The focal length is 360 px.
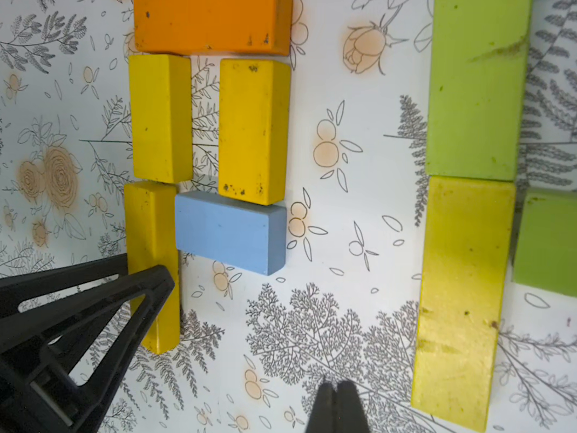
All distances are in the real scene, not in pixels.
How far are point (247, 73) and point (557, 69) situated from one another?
119 mm

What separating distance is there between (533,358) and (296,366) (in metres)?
0.110

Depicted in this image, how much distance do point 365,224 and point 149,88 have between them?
0.129m

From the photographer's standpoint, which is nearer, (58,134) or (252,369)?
(252,369)

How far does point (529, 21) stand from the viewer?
0.100 metres

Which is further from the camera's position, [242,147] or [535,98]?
[242,147]

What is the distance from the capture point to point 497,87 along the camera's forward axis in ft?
0.353

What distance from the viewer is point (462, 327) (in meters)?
0.129

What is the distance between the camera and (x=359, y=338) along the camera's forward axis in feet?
0.559

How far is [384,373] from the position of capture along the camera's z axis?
166 millimetres

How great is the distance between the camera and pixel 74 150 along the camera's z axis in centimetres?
26.3

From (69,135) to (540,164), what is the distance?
278 mm

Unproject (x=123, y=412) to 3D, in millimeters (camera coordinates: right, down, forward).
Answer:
(-118, 132, 289)

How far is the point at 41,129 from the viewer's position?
0.279m

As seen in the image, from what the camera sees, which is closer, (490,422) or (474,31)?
(474,31)

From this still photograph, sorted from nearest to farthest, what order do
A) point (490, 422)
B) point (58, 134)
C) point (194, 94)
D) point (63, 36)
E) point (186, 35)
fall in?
1. point (490, 422)
2. point (186, 35)
3. point (194, 94)
4. point (63, 36)
5. point (58, 134)

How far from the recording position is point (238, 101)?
165 millimetres

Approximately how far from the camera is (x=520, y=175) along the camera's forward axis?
12.1cm

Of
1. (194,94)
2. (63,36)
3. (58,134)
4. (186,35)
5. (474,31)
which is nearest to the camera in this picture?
(474,31)

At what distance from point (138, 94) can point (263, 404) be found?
171mm

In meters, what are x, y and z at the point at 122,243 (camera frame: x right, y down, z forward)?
(-0.106, 0.016, 0.253)

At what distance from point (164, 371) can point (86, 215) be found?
113 millimetres

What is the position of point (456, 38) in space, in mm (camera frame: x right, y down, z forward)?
(56, -55, 112)
